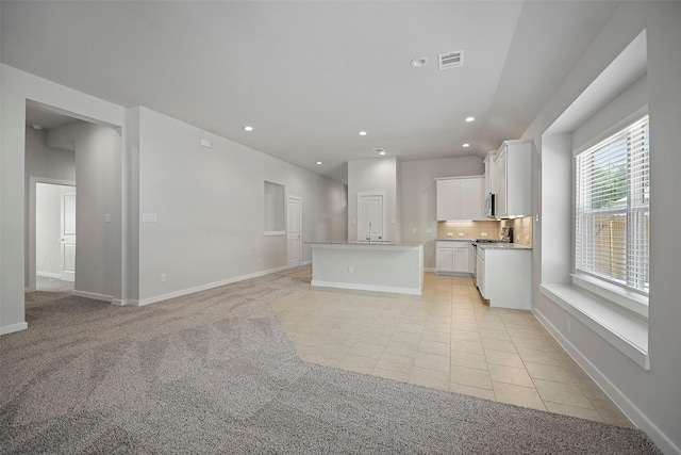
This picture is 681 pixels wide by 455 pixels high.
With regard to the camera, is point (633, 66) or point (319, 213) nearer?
point (633, 66)

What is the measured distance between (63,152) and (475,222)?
30.5 feet

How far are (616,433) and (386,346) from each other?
167 cm

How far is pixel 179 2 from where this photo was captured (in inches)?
87.9

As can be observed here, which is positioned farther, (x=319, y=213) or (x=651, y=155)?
(x=319, y=213)

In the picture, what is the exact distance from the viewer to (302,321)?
12.0 feet

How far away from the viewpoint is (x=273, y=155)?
720 cm

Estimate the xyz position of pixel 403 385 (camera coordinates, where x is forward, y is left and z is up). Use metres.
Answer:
(2.15, -0.48, -1.18)

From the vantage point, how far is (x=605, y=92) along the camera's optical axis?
2.49 metres

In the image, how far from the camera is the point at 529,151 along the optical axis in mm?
4102

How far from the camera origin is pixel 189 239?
5.08m

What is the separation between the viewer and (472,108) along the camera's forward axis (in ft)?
14.1

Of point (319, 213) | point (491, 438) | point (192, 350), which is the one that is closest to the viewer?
point (491, 438)

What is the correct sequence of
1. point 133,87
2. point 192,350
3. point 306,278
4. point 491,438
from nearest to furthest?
point 491,438 < point 192,350 < point 133,87 < point 306,278

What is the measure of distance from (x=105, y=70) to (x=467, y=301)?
19.1 feet

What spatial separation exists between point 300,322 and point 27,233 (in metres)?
5.62

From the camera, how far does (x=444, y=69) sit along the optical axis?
3.21 m

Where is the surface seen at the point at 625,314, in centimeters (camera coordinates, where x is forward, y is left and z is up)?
(236, -235, -72)

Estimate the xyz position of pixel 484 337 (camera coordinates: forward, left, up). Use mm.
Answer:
(3156, -1595, -1212)

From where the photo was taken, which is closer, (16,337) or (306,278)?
(16,337)

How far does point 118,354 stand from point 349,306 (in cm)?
277

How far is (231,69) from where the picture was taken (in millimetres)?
3227

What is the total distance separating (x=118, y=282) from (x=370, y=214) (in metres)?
5.46
